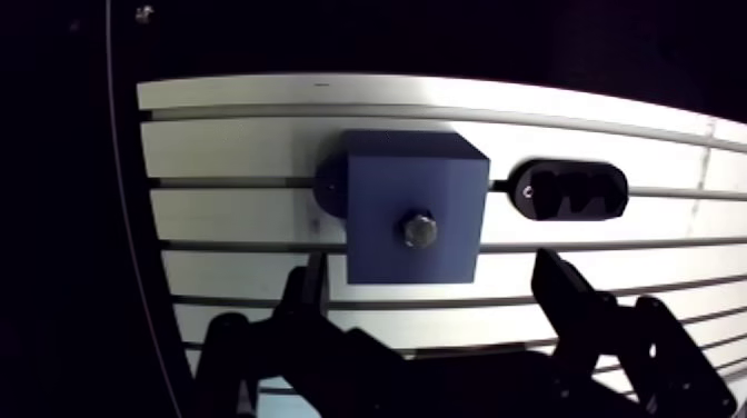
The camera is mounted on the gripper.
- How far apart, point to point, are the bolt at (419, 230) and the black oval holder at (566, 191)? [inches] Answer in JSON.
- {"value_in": 4.6}
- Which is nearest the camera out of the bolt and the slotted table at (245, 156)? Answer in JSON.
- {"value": "bolt"}
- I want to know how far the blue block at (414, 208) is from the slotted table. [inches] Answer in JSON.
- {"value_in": 5.0}
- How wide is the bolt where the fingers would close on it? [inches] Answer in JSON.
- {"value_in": 0.7}
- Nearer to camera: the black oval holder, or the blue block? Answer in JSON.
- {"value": "blue block"}
